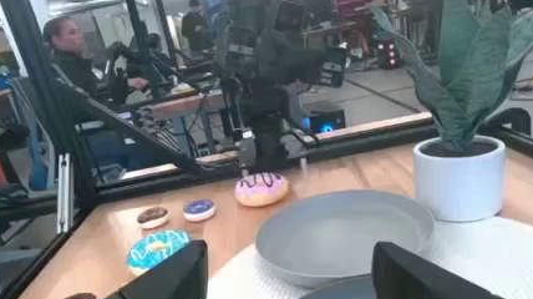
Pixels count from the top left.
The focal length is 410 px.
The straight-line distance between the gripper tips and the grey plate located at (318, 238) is 379 millimetres.
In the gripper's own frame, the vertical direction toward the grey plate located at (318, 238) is down.
